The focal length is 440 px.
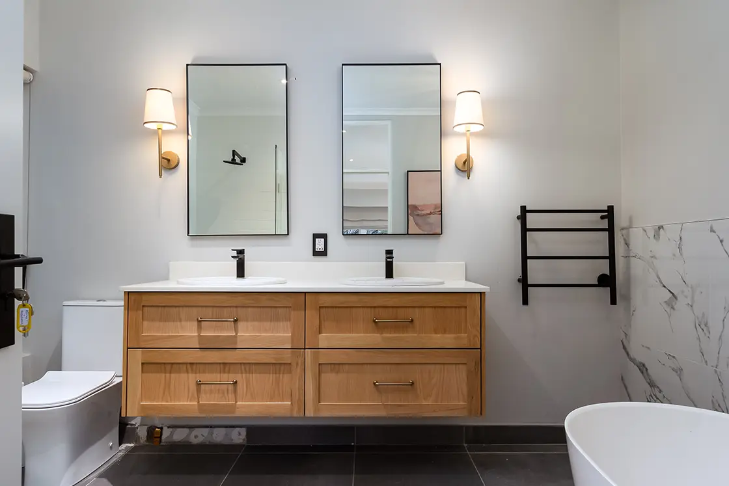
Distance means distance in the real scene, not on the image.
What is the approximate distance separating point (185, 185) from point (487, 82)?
5.38 ft

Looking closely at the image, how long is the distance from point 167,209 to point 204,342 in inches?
33.8

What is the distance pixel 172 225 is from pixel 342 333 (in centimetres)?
112

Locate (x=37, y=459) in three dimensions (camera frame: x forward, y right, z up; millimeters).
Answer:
(1703, -1258, -831)

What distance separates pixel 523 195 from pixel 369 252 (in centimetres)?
84

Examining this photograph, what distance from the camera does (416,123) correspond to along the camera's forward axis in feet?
7.41

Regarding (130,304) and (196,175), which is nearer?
(130,304)

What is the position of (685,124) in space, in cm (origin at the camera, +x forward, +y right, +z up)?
(181, 131, 48)

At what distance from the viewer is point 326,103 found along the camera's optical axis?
7.48 ft

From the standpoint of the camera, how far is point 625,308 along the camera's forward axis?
223 cm

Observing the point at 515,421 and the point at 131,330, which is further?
the point at 515,421

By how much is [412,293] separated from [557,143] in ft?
3.87

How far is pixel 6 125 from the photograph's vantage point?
2.66 ft

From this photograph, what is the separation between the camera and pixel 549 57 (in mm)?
2277

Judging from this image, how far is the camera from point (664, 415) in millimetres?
1295

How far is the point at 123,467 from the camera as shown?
76.3 inches

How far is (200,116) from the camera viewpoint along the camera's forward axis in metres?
2.26

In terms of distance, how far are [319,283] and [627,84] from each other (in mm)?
1819

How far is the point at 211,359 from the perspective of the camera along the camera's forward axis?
1734 mm

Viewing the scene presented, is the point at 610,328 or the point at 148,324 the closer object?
the point at 148,324

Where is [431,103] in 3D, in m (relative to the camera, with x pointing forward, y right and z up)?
(2.25, 0.34, 0.71)
